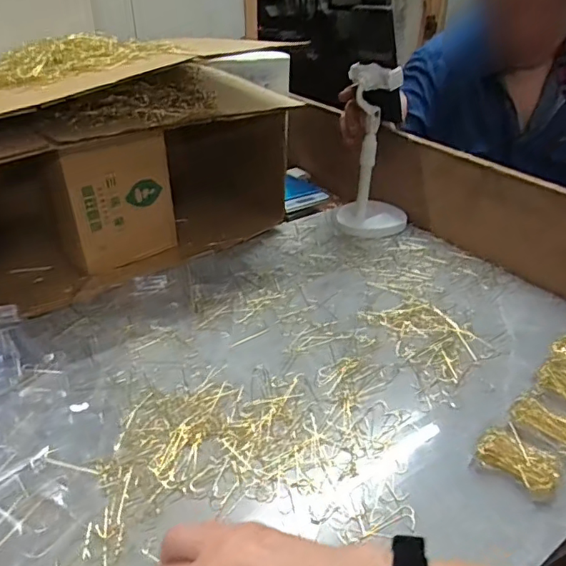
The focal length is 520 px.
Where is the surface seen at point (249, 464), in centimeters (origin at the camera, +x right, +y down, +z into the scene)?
(-3.1, 16.9, 48.3)

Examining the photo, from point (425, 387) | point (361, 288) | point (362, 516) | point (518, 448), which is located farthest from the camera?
point (361, 288)

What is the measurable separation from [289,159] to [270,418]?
0.84m

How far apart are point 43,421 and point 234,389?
191 mm

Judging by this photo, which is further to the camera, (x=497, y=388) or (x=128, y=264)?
(x=128, y=264)

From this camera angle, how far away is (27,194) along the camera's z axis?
2.752ft

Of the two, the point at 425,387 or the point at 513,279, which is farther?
the point at 513,279

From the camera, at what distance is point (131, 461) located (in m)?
0.48

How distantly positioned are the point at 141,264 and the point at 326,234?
326 millimetres

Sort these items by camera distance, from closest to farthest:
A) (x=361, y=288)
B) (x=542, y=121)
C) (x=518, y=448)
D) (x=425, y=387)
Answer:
1. (x=518, y=448)
2. (x=425, y=387)
3. (x=361, y=288)
4. (x=542, y=121)

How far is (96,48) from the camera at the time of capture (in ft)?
2.30

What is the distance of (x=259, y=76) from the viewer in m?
1.03

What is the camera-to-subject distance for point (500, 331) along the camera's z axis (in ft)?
2.24

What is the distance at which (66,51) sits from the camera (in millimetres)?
684

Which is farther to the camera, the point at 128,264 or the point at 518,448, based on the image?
the point at 128,264

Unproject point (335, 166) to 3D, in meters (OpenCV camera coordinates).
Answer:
(0.120, -0.266, 1.180)

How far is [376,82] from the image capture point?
30.97 inches

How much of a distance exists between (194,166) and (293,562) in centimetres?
81.7

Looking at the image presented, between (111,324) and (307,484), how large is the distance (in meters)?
0.34

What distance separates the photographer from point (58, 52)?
68.1 cm

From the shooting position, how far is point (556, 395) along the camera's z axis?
1.843 ft

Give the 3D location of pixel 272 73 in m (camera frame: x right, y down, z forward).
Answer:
(-0.021, -0.417, 1.034)

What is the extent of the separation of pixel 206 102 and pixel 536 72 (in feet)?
2.95
